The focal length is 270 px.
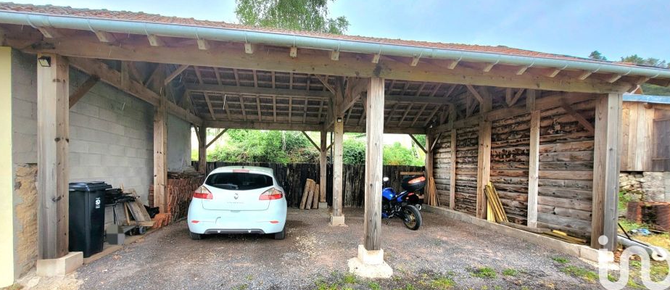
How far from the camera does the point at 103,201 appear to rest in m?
3.75

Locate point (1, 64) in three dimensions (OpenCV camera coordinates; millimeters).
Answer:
(-3558, -855, 2892)

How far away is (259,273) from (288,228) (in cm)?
249

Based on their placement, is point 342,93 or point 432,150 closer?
point 342,93

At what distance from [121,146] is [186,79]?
2635 millimetres

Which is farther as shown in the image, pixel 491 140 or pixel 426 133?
pixel 426 133

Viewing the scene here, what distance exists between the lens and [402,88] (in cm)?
742

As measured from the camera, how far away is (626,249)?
4.32 meters

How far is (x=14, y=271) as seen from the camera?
9.55 ft

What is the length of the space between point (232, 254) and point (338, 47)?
321 centimetres

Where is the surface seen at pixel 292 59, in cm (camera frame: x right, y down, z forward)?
(-56, -112, 357)

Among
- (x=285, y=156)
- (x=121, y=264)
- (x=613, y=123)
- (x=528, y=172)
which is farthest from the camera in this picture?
(x=285, y=156)

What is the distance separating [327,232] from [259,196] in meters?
1.85

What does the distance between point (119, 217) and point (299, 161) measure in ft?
28.4

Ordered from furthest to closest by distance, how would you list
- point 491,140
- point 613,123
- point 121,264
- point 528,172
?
1. point 491,140
2. point 528,172
3. point 613,123
4. point 121,264

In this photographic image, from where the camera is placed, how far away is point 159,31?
9.15 ft

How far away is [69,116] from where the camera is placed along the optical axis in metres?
3.62

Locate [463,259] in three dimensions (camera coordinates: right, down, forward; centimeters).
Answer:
(189, 169, 407)

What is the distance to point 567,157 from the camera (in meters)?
4.88

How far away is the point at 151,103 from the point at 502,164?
24.8 ft

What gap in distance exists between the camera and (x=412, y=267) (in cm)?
371

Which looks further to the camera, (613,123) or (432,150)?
(432,150)

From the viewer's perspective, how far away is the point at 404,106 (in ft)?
27.8
